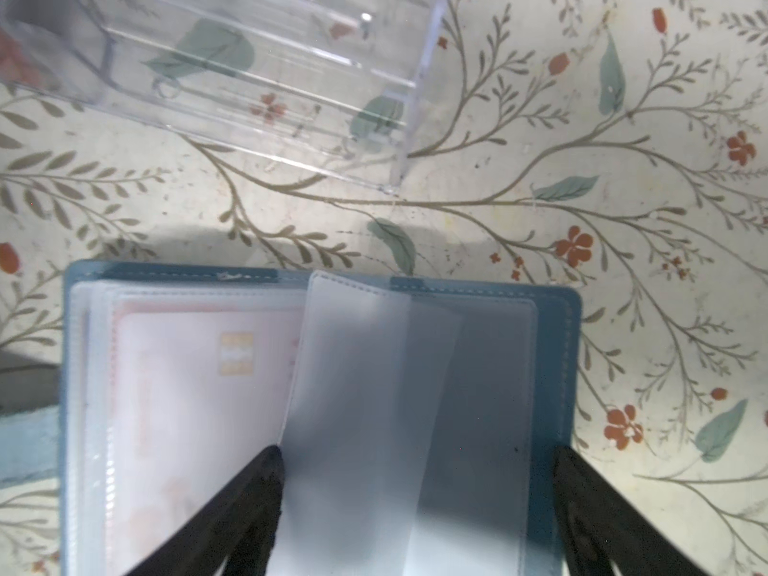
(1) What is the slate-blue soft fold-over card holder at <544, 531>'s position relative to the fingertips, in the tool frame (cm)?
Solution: You'd move 3.8 cm right, 1.7 cm down and 0.8 cm back.
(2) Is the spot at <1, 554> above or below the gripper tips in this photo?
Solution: The spot at <1, 554> appears below the gripper tips in the photo.
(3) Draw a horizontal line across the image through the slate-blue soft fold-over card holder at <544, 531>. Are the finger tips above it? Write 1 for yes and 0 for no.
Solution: 1.
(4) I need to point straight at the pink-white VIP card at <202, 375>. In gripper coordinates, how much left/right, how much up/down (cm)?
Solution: In the end effector's frame, pointing the fingers straight at the pink-white VIP card at <202, 375> calls for a shift of 5.7 cm left and 2.7 cm up.
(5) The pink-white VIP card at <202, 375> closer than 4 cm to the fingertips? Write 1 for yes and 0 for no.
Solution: 0
